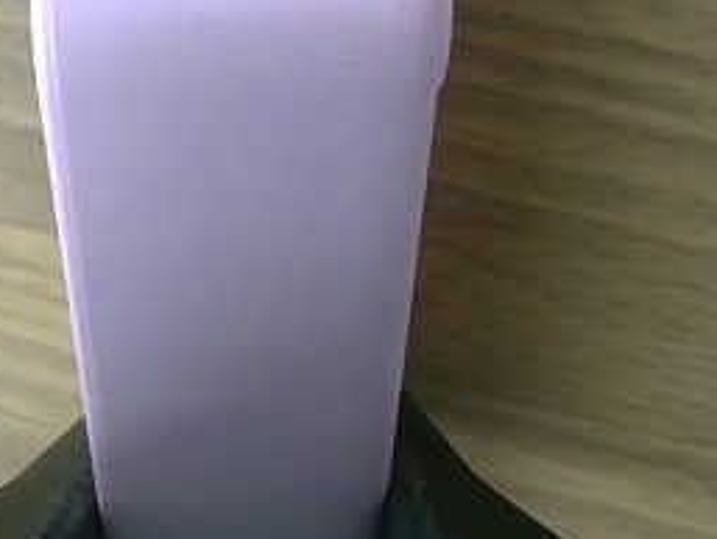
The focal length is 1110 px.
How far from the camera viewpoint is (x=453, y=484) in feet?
0.348

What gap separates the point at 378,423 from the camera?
0.326 feet

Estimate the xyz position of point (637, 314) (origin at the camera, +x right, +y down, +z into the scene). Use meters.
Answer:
(0.033, 0.005, 0.135)

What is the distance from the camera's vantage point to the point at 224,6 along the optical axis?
2.82 inches

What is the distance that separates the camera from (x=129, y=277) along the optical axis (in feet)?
0.279

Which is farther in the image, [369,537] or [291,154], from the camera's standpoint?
[369,537]

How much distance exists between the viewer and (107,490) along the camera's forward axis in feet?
0.336

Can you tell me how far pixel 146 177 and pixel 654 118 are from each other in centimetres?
6.2

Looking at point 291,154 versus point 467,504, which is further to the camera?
point 467,504

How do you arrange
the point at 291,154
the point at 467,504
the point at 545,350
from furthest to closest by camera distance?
the point at 545,350
the point at 467,504
the point at 291,154

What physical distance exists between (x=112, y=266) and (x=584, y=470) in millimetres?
90

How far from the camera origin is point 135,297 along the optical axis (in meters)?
0.086

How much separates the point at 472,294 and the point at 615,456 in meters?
0.031

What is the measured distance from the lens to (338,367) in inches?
3.68

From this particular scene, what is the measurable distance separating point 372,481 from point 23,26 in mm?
76

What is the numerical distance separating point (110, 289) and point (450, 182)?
0.187 ft

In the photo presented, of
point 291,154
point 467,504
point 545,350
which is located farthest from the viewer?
point 545,350

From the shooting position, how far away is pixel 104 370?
3.62 inches

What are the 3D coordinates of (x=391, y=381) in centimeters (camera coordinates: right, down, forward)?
(0.3, 1.0, 9.7)

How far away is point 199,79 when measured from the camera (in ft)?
0.242

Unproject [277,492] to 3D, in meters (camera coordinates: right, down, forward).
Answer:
(-0.008, 0.021, 0.104)
